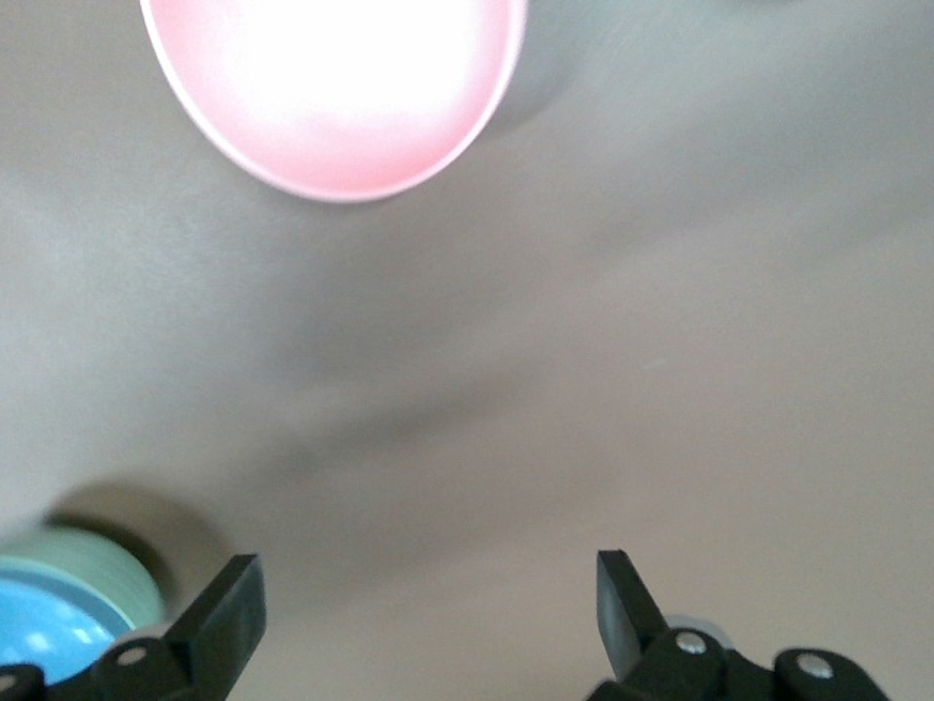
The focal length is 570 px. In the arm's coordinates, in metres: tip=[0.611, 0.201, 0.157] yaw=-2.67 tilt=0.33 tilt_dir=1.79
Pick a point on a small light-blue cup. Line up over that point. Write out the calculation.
Small light-blue cup: at (51, 628)
Going straight down, the gripper lands at: (473, 334)
Offset right in the picture ≈ -0.231 m
Offset up in the picture ≈ -0.148 m
Picture right, in the arm's axes = (cos(yaw), sin(yaw)) = (cos(-2.67), sin(-2.67)) = (-0.891, -0.454)
Picture up, in the arm's axes = (-sin(yaw), cos(yaw)) = (0.454, -0.891)
Move = offset right × picture right + offset up × picture up = -0.231 × (-0.891, -0.454) + (-0.148) × (0.454, -0.891) = (0.139, 0.237) m
Goal = tip + move = (0.611, 0.201) + (0.139, 0.237) = (0.750, 0.438) m
Distance to move = √(0.139² + 0.237²) = 0.275 m
Lined up before moving (within 0.02 m)? 0.275 ≥ 0.02, so no
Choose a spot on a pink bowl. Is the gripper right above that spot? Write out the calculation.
Pink bowl: at (336, 88)
Going straight down, the gripper lands at: (473, 334)
Offset right in the picture ≈ -0.062 m
Offset up in the picture ≈ 0.125 m
Picture right, in the arm's axes = (cos(yaw), sin(yaw)) = (cos(-2.67), sin(-2.67)) = (-0.891, -0.454)
Picture up, in the arm's axes = (-sin(yaw), cos(yaw)) = (0.454, -0.891)
Move = offset right × picture right + offset up × picture up = -0.062 × (-0.891, -0.454) + 0.125 × (0.454, -0.891) = (0.112, -0.083) m
Goal = tip + move = (0.611, 0.201) + (0.112, -0.083) = (0.723, 0.118) m
Distance to move = √(0.112² + (-0.083)²) = 0.139 m
Lined up (within 0.02 m)? 0.139 ≥ 0.02, so no
